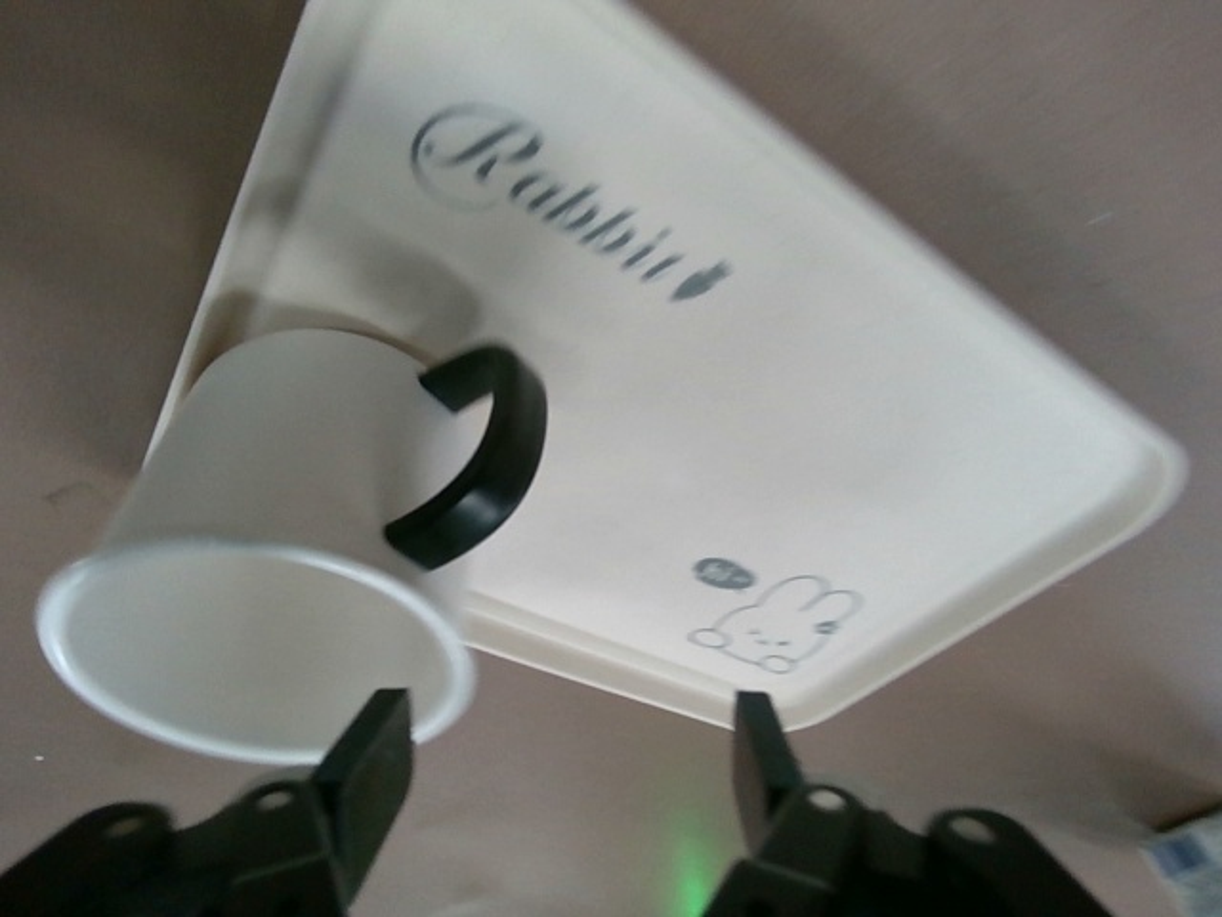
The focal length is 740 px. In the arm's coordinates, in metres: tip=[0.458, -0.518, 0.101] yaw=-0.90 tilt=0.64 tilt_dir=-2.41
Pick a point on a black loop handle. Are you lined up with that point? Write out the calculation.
Black loop handle: pixel (503, 459)
Spot straight below the gripper: (568, 446)
Error right in the picture ~ -0.011 m
Error up in the picture ~ 0.054 m
Picture right, in the arm's axes = (cos(yaw), sin(yaw)) = (cos(-0.90), sin(-0.90)) = (0.622, -0.783)
Picture up, in the arm's axes = (-sin(yaw), cos(yaw)) = (0.783, 0.622)
Move = error right * picture right + error up * picture up = -0.011 * (0.622, -0.783) + 0.054 * (0.783, 0.622) = (0.035, 0.042) m
Target = tip + move = (0.458, -0.518) + (0.035, 0.042) = (0.493, -0.476) m
Distance to move = sqrt(0.035**2 + 0.042**2) = 0.055 m
Lined up (within 0.02 m)? 0.055 >= 0.02, so no
